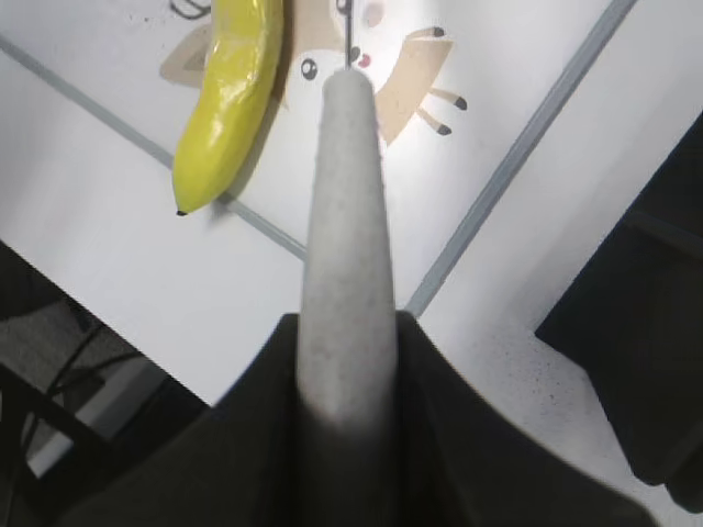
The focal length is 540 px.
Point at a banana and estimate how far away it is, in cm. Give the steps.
Location: (247, 26)
Endpoints: (199, 99), (263, 115)
Span in pixels = sqrt((263 - 199)^2 + (115 - 99)^2) = 66 px
Real span ≈ 3.4 cm
Distance = focal length * real span / span in pixels = 540 * 3.4 / 66 = 27.8 cm
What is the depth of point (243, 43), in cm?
28.0
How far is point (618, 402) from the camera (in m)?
0.24
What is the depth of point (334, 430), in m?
0.09
